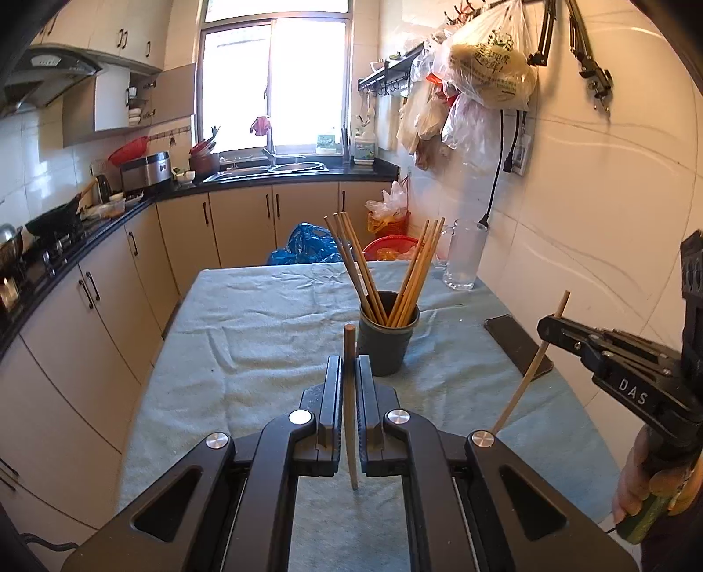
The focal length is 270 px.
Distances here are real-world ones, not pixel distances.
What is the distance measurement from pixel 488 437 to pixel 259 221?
5.084ft

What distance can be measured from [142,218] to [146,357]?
2.408ft

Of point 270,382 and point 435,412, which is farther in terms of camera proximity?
point 270,382

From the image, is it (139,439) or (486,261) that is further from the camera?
(486,261)

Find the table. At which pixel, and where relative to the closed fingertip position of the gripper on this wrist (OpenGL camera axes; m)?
(263,325), offset (-0.153, -0.024, -0.335)

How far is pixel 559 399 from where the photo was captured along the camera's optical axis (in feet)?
1.08

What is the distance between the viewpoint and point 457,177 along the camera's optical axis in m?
0.88

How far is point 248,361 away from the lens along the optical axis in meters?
0.39

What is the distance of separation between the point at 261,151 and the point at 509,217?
175.6cm

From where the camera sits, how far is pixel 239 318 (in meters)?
0.48

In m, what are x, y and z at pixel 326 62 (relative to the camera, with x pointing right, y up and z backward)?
(-0.169, 1.702, -1.455)

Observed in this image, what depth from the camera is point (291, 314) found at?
1.635 feet

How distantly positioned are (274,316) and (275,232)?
1117 mm

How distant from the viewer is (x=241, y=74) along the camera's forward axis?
1387 millimetres

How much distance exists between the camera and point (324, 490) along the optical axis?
0.792ft

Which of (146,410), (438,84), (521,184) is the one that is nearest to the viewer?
(146,410)

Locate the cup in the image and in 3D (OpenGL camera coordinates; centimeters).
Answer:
[384,350], at (4.7, -7.6, -35.7)

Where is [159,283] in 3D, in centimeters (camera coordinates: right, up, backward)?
(-112.1, 5.7, -130.7)

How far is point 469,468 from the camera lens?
0.06m
